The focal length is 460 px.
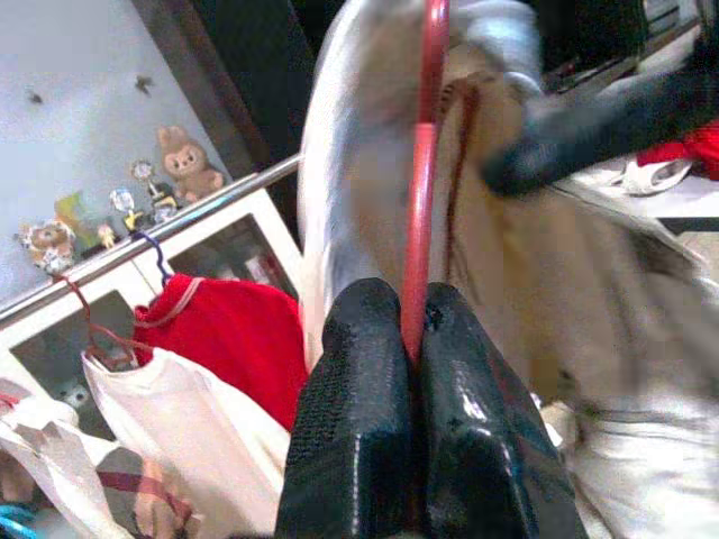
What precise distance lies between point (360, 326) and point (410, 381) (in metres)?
0.01

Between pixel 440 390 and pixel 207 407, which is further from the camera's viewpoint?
pixel 207 407

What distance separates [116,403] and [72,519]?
0.460ft

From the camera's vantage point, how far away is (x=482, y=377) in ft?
0.20

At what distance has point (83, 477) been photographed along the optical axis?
523mm

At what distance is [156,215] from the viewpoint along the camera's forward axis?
1.28 metres

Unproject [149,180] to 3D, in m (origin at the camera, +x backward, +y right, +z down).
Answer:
(-1.274, -0.597, -0.251)

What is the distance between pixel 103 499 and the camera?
529 millimetres

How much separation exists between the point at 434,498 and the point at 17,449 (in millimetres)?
657

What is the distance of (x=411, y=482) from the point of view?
0.202 feet

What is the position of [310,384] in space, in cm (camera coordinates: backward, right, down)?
(-6.8, -0.8, 1.7)

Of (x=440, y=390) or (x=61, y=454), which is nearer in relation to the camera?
(x=440, y=390)

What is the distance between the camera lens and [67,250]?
119.9cm

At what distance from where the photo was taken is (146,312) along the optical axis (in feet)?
2.07

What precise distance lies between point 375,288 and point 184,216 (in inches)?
23.02

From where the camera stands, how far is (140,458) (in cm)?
51.2

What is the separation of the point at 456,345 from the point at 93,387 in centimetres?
67.9

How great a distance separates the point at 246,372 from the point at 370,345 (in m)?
0.59

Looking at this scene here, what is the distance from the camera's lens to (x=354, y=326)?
71mm

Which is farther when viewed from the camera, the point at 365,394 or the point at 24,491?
the point at 24,491

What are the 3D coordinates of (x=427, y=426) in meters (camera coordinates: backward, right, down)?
(-0.062, 0.009, 0.022)
